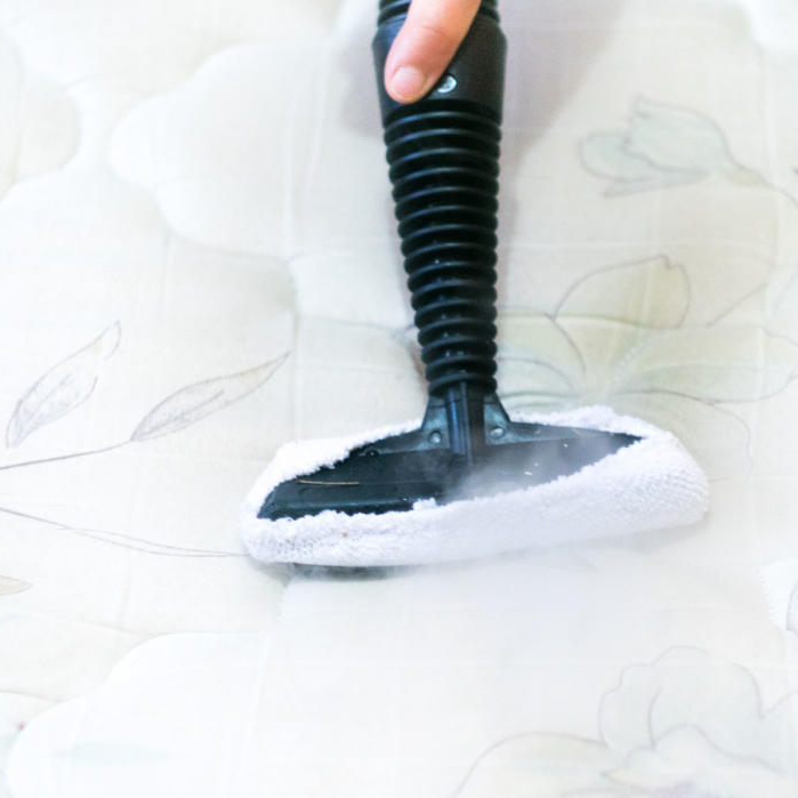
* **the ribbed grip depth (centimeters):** 49.0
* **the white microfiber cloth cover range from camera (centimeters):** 46.7
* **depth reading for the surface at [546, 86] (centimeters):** 55.6
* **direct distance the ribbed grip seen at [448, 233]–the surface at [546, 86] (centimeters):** 9.5
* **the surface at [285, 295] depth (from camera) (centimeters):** 52.9
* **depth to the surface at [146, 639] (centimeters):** 45.7
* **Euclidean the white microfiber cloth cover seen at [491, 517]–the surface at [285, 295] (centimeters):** 11.9
